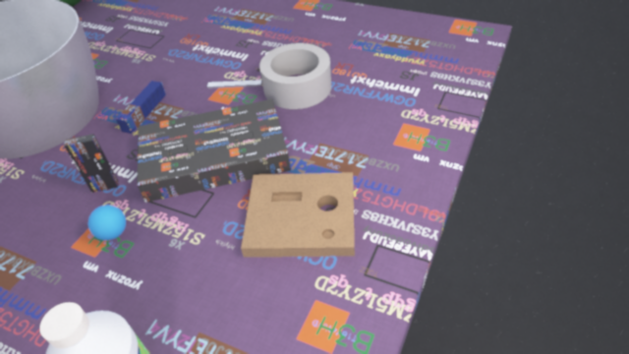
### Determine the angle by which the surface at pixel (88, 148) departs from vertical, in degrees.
0

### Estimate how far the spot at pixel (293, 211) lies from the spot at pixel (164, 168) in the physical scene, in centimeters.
18.3

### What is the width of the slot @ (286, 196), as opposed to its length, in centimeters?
1.6

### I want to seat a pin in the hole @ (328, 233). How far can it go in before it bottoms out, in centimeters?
0.5

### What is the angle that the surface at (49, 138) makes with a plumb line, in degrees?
16

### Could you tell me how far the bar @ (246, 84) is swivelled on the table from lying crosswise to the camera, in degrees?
2

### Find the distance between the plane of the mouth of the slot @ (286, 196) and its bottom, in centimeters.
0.7

